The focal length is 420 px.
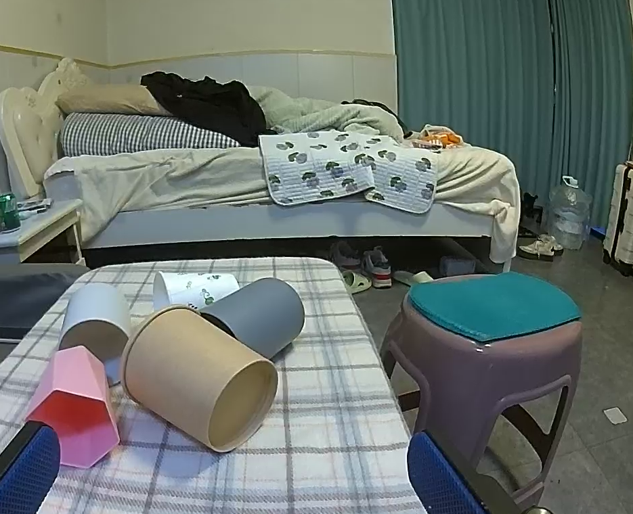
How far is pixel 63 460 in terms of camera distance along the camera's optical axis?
23.4 cm

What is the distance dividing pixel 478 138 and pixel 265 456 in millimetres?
3455

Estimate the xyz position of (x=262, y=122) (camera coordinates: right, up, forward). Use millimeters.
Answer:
(-227, 614, 1826)

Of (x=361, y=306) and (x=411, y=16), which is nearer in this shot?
(x=361, y=306)

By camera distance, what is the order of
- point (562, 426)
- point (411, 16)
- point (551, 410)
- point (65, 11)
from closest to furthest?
point (562, 426) < point (551, 410) < point (65, 11) < point (411, 16)

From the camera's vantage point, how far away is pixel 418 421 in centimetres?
57.2

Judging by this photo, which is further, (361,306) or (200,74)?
(200,74)

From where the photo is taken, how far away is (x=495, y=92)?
10.204 ft

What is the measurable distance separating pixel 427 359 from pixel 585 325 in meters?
1.435

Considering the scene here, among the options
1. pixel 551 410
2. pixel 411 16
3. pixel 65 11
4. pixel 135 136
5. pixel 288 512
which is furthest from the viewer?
pixel 411 16

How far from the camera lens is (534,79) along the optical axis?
3104mm

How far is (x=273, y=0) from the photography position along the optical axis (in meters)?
2.619

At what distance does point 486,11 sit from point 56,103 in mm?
3244

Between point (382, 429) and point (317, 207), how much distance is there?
131.3 centimetres

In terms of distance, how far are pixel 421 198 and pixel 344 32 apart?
6.094 ft

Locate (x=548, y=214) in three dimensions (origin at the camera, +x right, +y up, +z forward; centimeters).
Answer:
(167.3, 33.9, 265.0)

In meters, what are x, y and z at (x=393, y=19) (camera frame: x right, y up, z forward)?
(0.658, 1.807, 2.798)

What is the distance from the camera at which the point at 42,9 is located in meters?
1.556

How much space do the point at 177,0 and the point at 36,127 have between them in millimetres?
1712

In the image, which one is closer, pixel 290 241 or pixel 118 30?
pixel 290 241

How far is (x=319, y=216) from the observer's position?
5.205ft

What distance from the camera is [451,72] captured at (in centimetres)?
301.3

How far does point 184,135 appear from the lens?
161.2 centimetres
